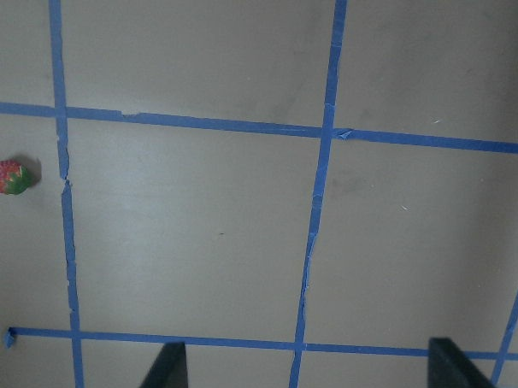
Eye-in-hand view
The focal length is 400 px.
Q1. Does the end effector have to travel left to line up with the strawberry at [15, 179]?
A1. Yes.

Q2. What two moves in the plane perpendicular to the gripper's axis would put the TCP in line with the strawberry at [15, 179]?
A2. Left by 24.4cm, then up by 6.2cm.

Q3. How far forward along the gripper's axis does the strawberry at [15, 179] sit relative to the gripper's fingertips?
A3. 19.5cm.

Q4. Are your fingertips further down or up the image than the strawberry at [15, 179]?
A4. Down.

